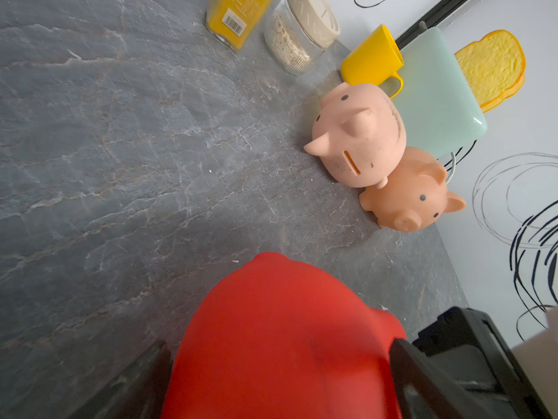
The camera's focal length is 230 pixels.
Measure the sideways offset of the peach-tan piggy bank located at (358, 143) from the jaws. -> Maybe 9 cm right.
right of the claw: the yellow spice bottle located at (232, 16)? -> no
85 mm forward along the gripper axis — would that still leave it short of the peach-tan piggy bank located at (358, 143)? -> yes
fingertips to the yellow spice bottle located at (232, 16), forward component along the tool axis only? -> I'd say 23 cm.
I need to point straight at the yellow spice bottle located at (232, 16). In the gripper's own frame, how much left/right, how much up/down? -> It's 5 cm left and 15 cm up.
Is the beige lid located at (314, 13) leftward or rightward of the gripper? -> That's right.
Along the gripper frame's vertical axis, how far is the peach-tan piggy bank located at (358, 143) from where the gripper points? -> It's 4 cm up in the gripper's frame.
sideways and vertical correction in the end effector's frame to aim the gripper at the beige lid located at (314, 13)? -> The gripper should go 4 cm right and 16 cm up.
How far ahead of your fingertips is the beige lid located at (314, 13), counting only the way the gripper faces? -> 28 cm or so.
